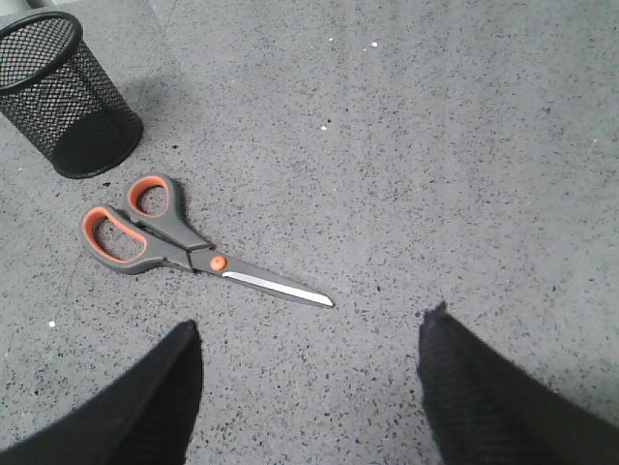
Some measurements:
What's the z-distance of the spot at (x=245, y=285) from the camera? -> 29.7 cm
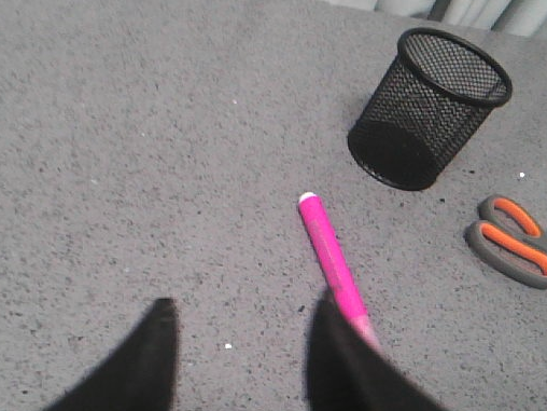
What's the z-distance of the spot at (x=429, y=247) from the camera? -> 39.5 cm
